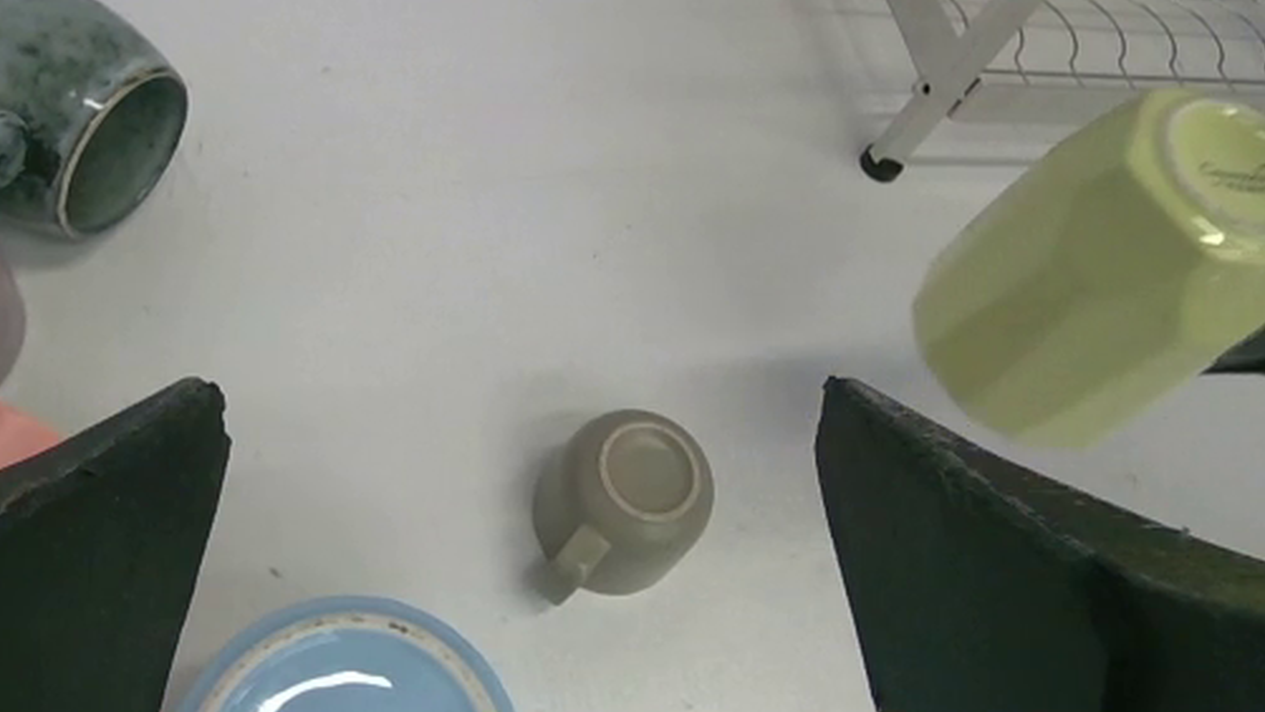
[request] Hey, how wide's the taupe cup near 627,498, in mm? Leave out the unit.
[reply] 72
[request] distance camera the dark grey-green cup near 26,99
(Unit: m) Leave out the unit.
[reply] 0.357
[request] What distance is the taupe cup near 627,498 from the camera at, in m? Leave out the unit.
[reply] 0.365
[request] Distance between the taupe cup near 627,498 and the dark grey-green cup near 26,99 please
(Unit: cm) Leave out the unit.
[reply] 26.3
